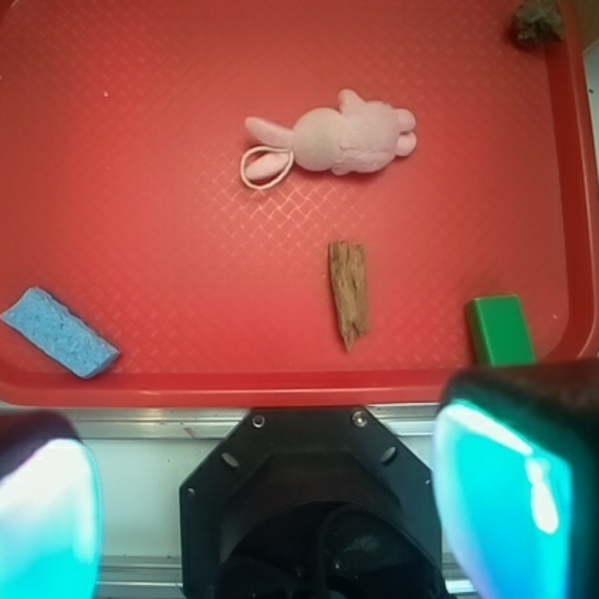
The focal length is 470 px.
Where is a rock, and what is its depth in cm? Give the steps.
Pixel: (535, 17)
Edges: (513, 23), (560, 13)
Apparent size = sqrt((560 - 513)^2 + (23 - 13)^2) = 48 px
True size: about 3.0 cm
Distance = focal length * true size / apparent size = 470 * 3.0 / 48 = 29.4 cm
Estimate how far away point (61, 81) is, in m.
0.305
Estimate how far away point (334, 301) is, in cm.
29.5
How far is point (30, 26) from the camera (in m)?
0.308
